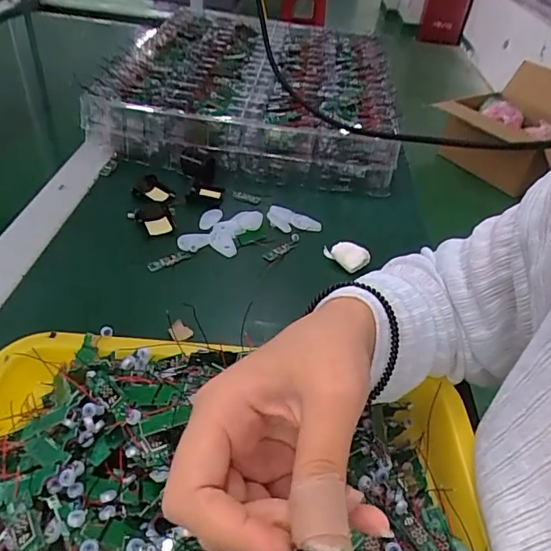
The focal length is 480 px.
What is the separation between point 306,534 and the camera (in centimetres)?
14.0

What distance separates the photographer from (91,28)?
126.5 cm

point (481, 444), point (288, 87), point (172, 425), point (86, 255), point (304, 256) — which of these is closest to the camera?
point (172, 425)

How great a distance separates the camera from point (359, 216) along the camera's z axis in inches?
23.67

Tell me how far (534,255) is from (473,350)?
3.28 inches

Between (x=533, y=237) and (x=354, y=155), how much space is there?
14.50 inches

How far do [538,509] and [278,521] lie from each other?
160 millimetres

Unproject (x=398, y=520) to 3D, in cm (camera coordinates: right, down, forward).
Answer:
(6.6, 13.1, 25.6)

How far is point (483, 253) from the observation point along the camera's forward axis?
30.7cm

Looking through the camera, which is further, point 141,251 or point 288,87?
point 288,87

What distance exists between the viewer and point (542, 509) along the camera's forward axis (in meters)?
0.24

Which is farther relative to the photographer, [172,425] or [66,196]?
[66,196]

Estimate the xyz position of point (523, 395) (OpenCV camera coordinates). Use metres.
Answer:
(0.137, 0.066, 0.265)

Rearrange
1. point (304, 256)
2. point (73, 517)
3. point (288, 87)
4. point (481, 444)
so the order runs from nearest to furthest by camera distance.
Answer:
point (73, 517) < point (481, 444) < point (304, 256) < point (288, 87)

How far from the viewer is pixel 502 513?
25.4cm

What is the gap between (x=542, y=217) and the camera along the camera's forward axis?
26.6 centimetres

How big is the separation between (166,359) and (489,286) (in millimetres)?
224

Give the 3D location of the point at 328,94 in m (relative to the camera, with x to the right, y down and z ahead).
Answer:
(0.078, -0.265, 0.701)

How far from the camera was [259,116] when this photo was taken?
0.62 m

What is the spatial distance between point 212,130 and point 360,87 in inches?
11.24

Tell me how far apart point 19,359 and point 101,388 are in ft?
0.32

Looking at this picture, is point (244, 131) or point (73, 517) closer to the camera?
point (73, 517)

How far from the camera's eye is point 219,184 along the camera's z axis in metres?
0.59
